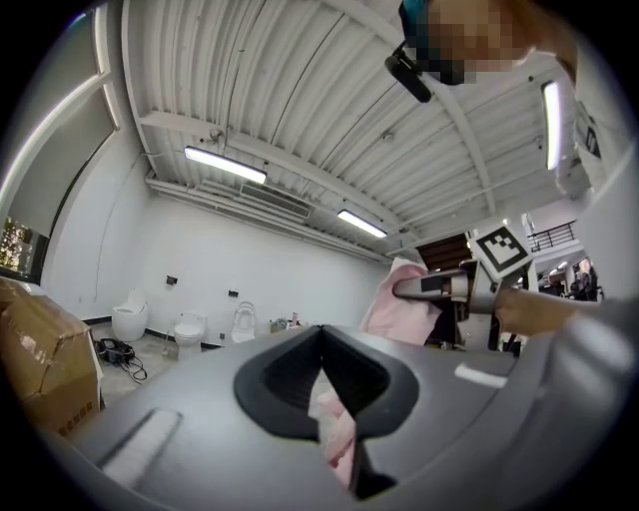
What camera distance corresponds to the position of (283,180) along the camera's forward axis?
86.48 inches

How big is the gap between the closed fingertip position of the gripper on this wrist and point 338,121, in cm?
188.7

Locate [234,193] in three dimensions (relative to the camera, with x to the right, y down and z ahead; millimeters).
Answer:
(-1585, -1083, 2348)

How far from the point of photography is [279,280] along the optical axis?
9.421 ft

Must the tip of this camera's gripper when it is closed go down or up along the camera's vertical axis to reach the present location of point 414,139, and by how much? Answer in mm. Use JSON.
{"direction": "up", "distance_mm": 1354}

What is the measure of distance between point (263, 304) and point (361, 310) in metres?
2.529

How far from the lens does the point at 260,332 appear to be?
8.009 feet

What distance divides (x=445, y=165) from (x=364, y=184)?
1.180m

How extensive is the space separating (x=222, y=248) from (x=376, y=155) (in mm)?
2874

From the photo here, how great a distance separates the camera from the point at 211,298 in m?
2.159

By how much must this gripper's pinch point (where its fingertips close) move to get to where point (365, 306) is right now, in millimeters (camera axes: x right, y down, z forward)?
(1167, 1409, 3783)

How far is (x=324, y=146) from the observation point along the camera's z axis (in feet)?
5.272

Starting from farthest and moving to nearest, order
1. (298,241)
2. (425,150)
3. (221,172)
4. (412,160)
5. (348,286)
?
(348,286) > (298,241) > (221,172) > (412,160) > (425,150)

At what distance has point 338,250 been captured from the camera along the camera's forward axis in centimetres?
372.8

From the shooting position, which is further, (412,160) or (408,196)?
(408,196)

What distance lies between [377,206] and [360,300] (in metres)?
2.531

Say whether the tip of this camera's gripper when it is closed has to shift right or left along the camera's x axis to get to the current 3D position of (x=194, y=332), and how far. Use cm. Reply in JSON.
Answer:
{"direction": "left", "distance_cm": 168.5}

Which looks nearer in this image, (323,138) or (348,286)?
(323,138)

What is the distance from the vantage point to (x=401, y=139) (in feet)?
4.399

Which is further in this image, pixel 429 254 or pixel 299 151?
pixel 429 254

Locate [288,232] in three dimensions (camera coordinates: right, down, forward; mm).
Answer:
(-747, -463, 3149)

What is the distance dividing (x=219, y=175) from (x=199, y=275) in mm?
1756

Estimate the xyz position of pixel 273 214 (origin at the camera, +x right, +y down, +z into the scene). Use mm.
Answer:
(-913, -726, 2626)

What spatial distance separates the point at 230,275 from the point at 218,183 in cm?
168.1

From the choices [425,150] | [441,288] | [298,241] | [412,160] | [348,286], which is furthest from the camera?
[348,286]

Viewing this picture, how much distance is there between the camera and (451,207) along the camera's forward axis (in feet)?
7.198

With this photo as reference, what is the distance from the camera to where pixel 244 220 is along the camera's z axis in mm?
2704
